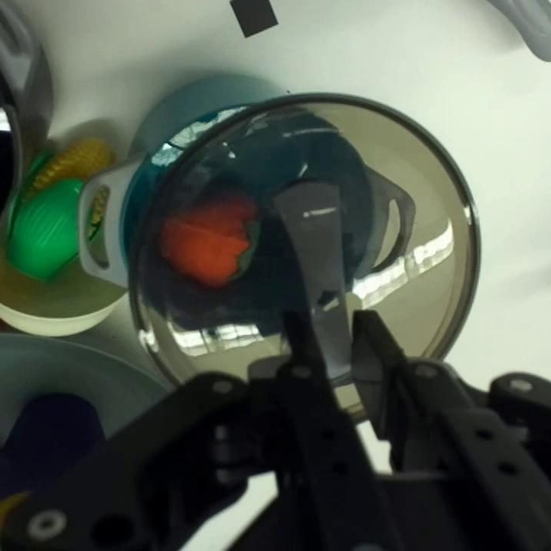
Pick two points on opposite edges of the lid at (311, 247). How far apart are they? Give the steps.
Real size: about 11.6 cm
Endpoints: (145, 215), (476, 280)
Size in pixels = sqrt((476 - 145)^2 + (280 - 215)^2) = 337 px
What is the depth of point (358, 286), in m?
0.185
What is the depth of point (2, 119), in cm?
27.8
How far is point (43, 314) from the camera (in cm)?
25.9
